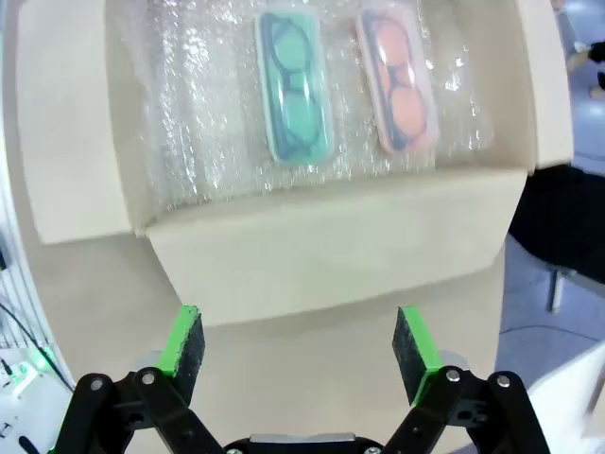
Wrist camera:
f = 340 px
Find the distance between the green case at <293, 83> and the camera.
Somewhere near 30.0 cm.
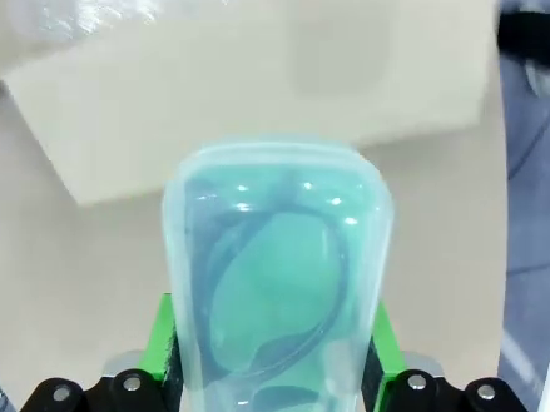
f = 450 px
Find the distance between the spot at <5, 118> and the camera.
Somewhere near 34.7 cm.
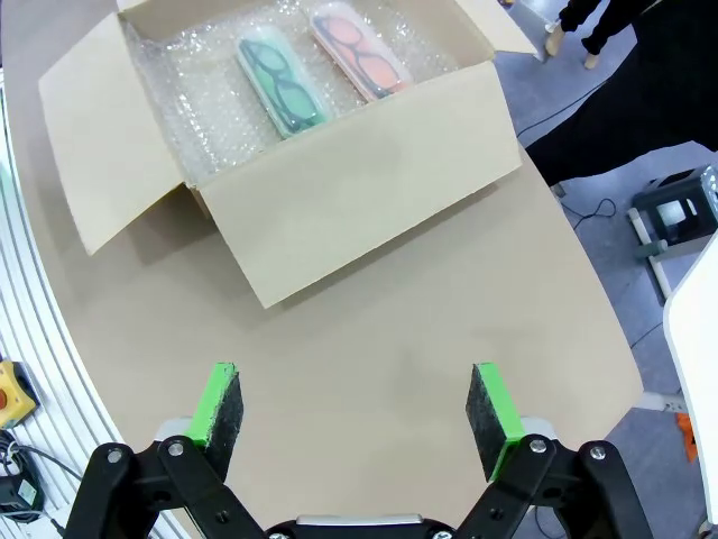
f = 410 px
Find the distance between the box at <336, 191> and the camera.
Somewhere near 36.4 cm.
